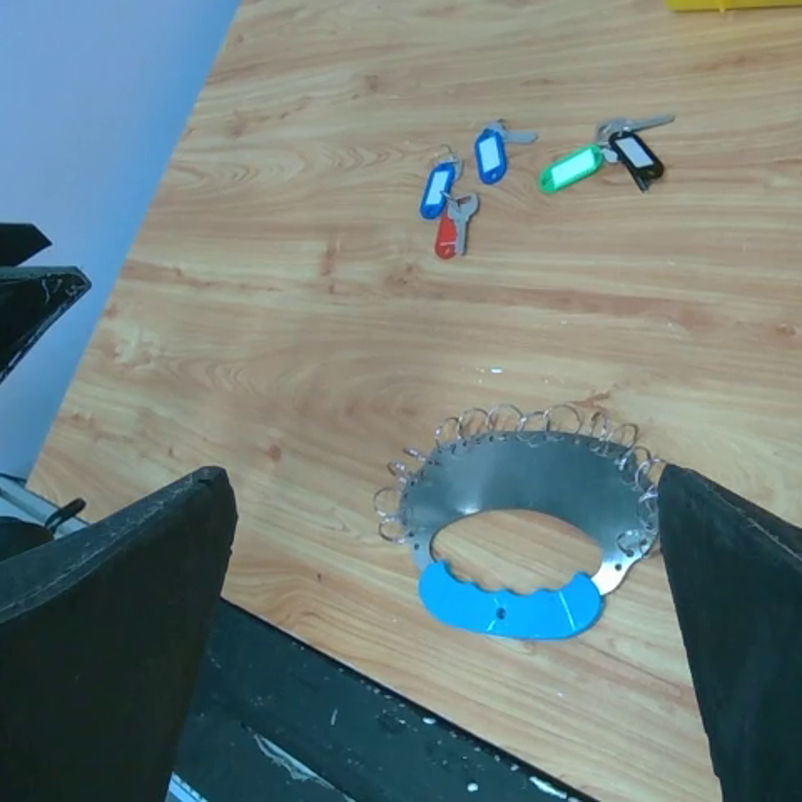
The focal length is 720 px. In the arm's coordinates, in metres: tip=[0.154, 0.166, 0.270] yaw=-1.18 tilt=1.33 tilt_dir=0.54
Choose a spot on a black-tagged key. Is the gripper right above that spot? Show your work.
Black-tagged key: pixel (642, 162)
Spot straight below the gripper: (710, 613)
Error right in the image ≈ -0.001 m
Error up in the image ≈ 0.278 m
Image right, in the arm's axes = (cos(yaw), sin(yaw)) = (cos(-1.18), sin(-1.18)) = (0.381, -0.925)
Image up, in the arm's axes = (-sin(yaw), cos(yaw)) = (0.925, 0.381)
Move = error right * image right + error up * image up = -0.001 * (0.381, -0.925) + 0.278 * (0.925, 0.381) = (0.257, 0.107) m
Goal = tip + move = (0.154, 0.166) + (0.257, 0.107) = (0.411, 0.273) m
Distance to move = sqrt(0.257^2 + 0.107^2) = 0.278 m
Lined up (within 0.02 m)? 0.278 >= 0.02, so no
